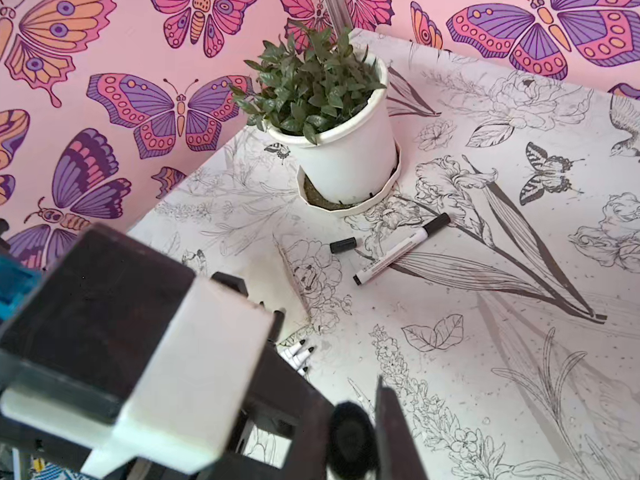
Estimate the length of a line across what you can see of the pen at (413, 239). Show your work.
Real span ~ 13.7 cm
Edge pixels: (355, 281), (448, 215)
Span in the image = sqrt((448 - 355)**2 + (281 - 215)**2) = 114 px
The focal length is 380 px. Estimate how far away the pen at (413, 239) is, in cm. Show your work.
Depth = focal length * real span / span in the image = 380 * 13.7 / 114 = 45.7 cm
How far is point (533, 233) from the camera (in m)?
0.42
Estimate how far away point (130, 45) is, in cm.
63.8
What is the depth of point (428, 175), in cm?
52.4
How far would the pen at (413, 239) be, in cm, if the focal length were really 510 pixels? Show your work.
Depth = focal length * real span / span in the image = 510 * 13.7 / 114 = 61.3 cm
